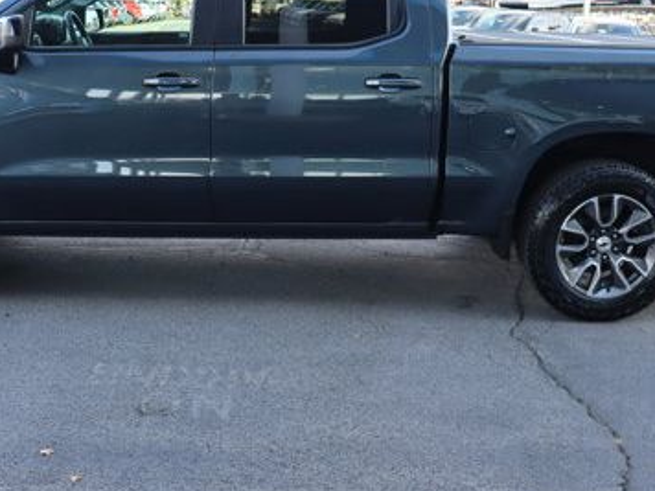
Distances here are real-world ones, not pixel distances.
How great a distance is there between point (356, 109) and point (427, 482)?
241cm

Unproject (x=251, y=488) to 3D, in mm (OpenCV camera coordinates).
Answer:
(-266, 845, 3980)

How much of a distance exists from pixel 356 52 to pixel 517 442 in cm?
235

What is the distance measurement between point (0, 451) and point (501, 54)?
3.25 m

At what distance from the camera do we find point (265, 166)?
5944 mm

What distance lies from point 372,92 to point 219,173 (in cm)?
90

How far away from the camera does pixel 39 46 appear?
19.4ft

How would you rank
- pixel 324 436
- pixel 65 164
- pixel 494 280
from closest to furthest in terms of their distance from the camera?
1. pixel 324 436
2. pixel 65 164
3. pixel 494 280

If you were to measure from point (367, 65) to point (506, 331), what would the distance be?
1.56 meters

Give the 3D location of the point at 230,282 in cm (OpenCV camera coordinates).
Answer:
(-58, 22, 682)

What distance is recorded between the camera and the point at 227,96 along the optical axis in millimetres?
5884

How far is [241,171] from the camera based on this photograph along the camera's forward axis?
5941mm

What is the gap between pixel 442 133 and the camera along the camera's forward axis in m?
5.98

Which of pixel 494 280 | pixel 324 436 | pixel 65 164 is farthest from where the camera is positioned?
pixel 494 280

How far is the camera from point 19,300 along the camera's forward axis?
625 centimetres

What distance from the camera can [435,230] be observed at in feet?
20.2

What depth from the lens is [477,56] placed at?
594cm

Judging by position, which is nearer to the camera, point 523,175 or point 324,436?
point 324,436

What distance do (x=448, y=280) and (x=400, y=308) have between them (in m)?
0.76

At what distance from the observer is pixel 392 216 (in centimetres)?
609

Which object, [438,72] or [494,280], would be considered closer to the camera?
[438,72]

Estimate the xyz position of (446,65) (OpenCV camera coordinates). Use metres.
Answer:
(0.62, -0.94, 5.95)

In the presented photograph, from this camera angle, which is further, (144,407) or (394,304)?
(394,304)
